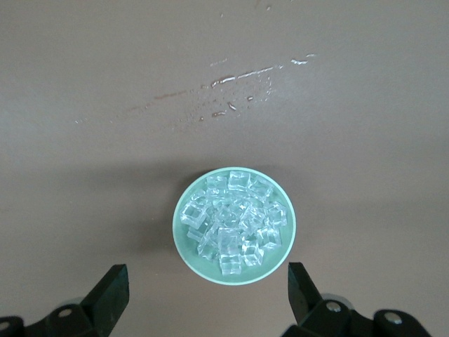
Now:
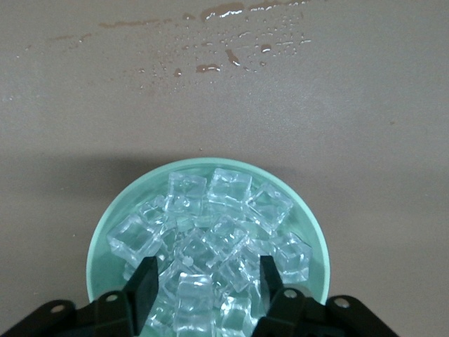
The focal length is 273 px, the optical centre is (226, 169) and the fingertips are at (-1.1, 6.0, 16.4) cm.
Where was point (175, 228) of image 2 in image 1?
[212, 206]
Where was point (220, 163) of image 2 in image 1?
[232, 169]
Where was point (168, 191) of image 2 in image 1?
[206, 186]
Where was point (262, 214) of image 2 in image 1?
[258, 193]
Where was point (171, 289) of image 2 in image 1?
[214, 239]
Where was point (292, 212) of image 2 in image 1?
[274, 190]
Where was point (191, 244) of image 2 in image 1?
[221, 214]
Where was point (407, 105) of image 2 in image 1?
[337, 120]
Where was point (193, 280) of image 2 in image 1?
[226, 230]
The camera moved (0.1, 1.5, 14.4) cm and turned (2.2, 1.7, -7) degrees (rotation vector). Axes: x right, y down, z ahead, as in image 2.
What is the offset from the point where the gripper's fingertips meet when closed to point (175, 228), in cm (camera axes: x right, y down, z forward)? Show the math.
In image 1: (212, 206)
Lens distortion: small
Corrected for the turn = (212, 206) rotated by (-2.2, -1.7, 7) degrees = (199, 214)
Parallax in x = 199 - 175 = 24 px
Pixels from centre = 199 - 226 = -27 px
Depth = (focal length × move right - pixels from centre × move ahead) / parallax = (273 × 0.1 - (-27) × 14.4) / 24 = (27.3 - (-388.8)) / 24 = 416.1 / 24 = 17.3 cm
Right of the camera = (x - centre x) × depth / focal length = (175 - 226) × 17.3 / 273 = -3.2 cm
Down from the camera = (y - centre y) × depth / focal length = (228 - 169) × 17.3 / 273 = 3.7 cm
From the fingertips = (right, down, depth) - fingertips = (-3.2, 3.7, 17.3) - (-1.1, 6.0, 16.4) = (-2.1, -2.3, 0.9) cm
If I closed now, would that point be between the fingertips? no
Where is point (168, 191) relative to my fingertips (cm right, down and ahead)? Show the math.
In image 1: (206, 186)
Lens distortion: small
Corrected for the turn = (206, 186) rotated by (-2.2, -1.7, 7) degrees = (195, 194)
Parallax in x = 195 - 168 = 27 px
Pixels from centre = 195 - 226 = -31 px
Depth = (focal length × move right - pixels from centre × move ahead) / parallax = (273 × 0.1 - (-31) × 14.4) / 27 = (27.3 - (-446.4)) / 27 = 473.7 / 27 = 17.5 cm
Right of the camera = (x - centre x) × depth / focal length = (168 - 226) × 17.5 / 273 = -3.7 cm
Down from the camera = (y - centre y) × depth / focal length = (191 - 169) × 17.5 / 273 = 1.4 cm
From the fingertips = (right, down, depth) - fingertips = (-3.7, 1.4, 17.5) - (-1.1, 6.0, 16.4) = (-2.6, -4.6, 1.1) cm
If I closed now, would that point be between the fingertips? no
